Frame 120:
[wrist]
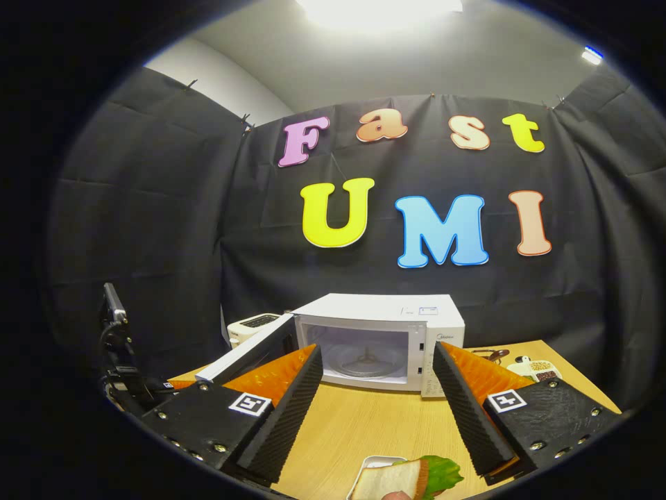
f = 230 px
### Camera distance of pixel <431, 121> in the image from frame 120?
779 mm

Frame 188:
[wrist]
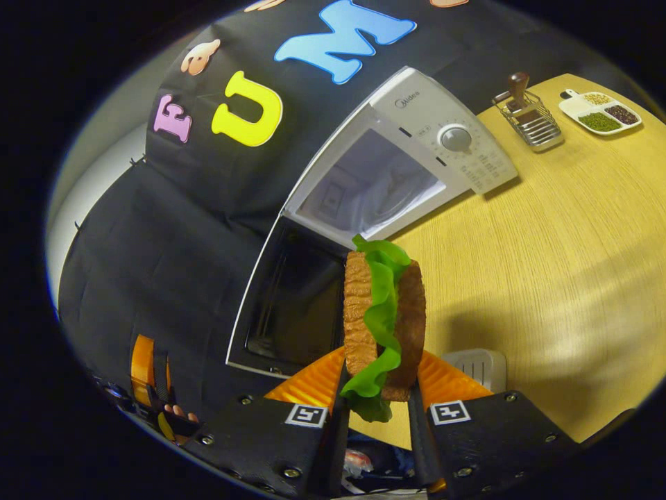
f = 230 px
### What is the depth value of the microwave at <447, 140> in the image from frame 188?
223 mm

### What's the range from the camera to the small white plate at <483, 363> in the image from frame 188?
156 mm

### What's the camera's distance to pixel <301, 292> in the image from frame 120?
914 mm

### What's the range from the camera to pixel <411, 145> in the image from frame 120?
802 mm

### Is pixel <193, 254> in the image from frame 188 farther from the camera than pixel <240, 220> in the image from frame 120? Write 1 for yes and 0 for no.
1

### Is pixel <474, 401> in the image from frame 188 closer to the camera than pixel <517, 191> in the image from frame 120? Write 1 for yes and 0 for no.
1

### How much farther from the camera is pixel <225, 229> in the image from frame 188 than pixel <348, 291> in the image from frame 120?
276 mm

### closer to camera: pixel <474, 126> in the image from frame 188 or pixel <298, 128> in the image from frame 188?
pixel <474, 126> in the image from frame 188

